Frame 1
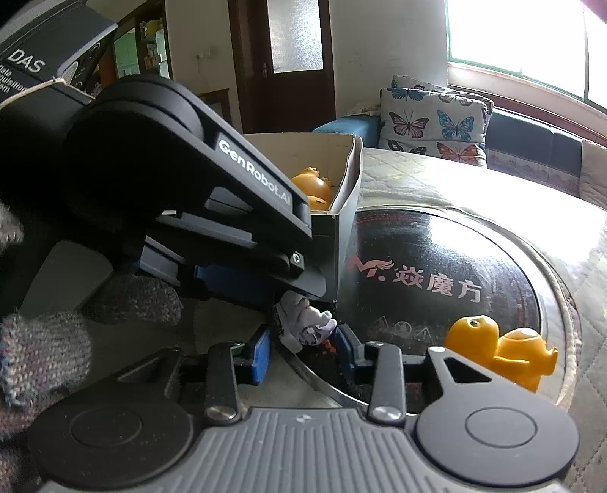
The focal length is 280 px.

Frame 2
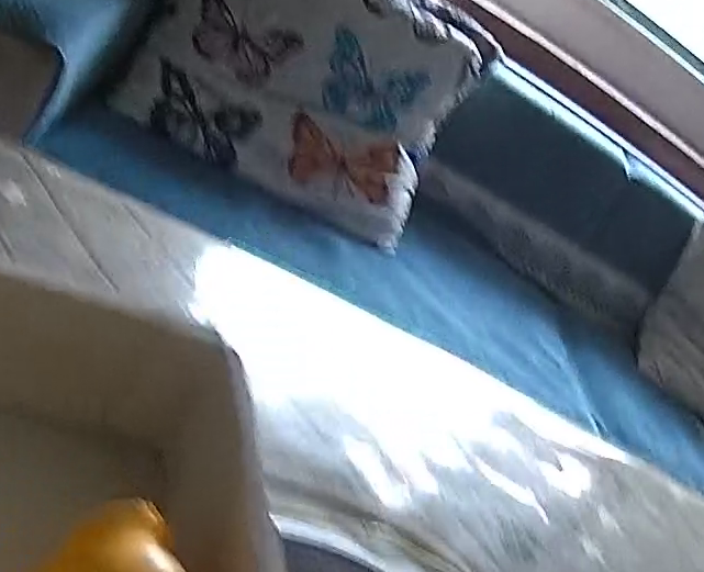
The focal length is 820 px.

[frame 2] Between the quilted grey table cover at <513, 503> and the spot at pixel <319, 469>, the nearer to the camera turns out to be the spot at pixel <319, 469>.
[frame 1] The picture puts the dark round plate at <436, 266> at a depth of 22.1 cm.
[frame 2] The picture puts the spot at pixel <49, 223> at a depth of 46.7 cm.
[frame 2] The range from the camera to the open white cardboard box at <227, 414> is 30.5 cm.
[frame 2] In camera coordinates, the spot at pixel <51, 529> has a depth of 29.0 cm.
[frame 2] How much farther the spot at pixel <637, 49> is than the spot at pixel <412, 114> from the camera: 82.0 cm.
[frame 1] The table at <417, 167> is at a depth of 40.4 cm.
